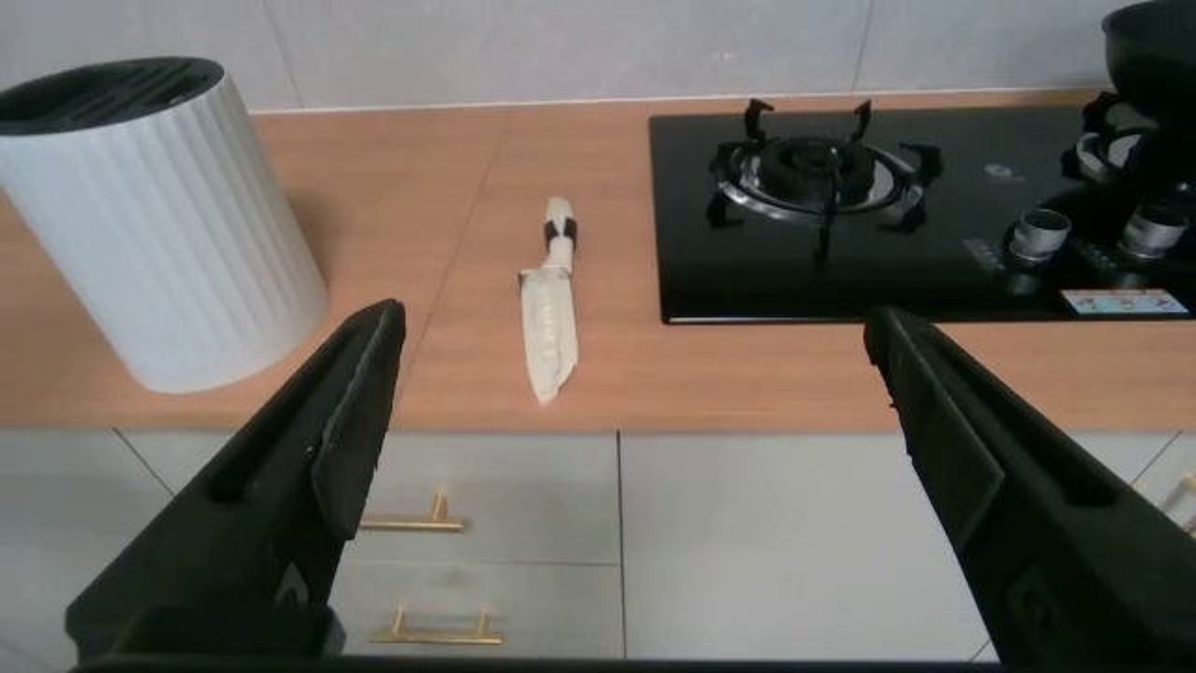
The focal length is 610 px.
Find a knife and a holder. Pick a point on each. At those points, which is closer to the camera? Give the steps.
Knife: pixel (552, 322), depth ≈ 45.3 cm
Holder: pixel (161, 214), depth ≈ 38.4 cm
Comparison: 38.4 < 45.3
Answer: holder
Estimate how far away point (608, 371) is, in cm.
43.4
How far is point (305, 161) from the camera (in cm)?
68.5
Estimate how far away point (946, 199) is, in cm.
56.3
